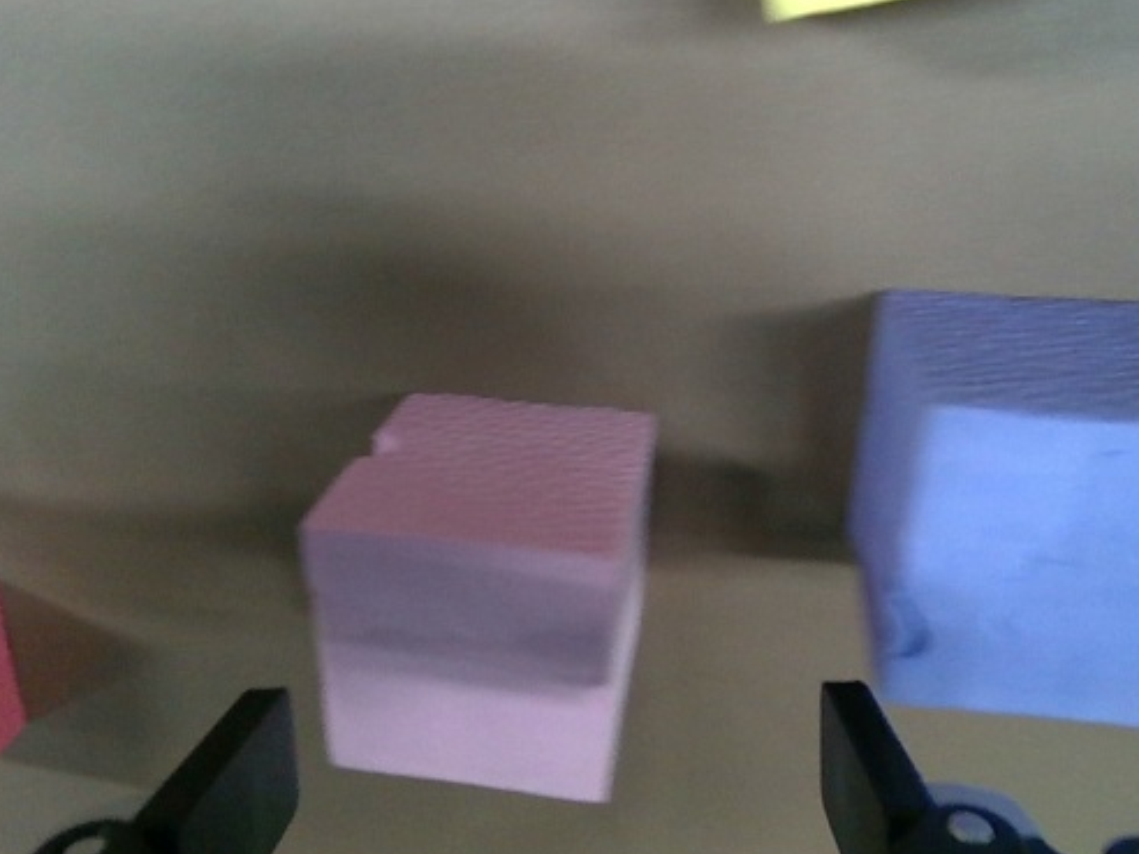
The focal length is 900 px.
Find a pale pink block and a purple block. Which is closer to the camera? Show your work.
Pale pink block: pixel (480, 600), depth ≈ 16.4 cm
Purple block: pixel (1077, 508), depth ≈ 14.2 cm
Depths: 14.2 < 16.4
Closer: purple block
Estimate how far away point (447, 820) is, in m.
0.276
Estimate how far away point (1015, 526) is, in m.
0.145
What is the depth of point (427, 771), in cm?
18.3
